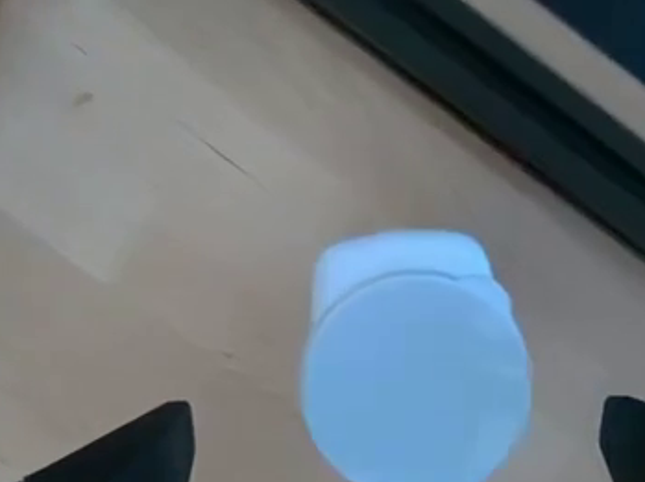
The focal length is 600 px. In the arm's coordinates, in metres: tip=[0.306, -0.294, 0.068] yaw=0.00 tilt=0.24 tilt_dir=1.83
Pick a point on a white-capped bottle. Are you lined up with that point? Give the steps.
White-capped bottle: at (418, 388)
Spot straight below the gripper: (400, 427)
Error right in the picture: about 0.002 m
Error up in the picture: about 0.010 m
Picture right, in the arm's axes = (cos(yaw), sin(yaw)) = (cos(0.00), sin(0.00)) = (1.000, 0.000)
Picture up, in the arm's axes = (-sin(yaw), cos(yaw)) = (0.000, 1.000)
Move = error right * picture right + error up * picture up = 0.002 * (1.000, 0.000) + 0.010 * (0.000, 1.000) = (0.002, 0.010) m
New position = tip + move = (0.306, -0.294) + (0.002, 0.010) = (0.308, -0.284) m
Distance to move = sqrt(0.002^2 + 0.010^2) = 0.010 m
Lined up (within 0.02 m)? 0.010 < 0.02, so yes
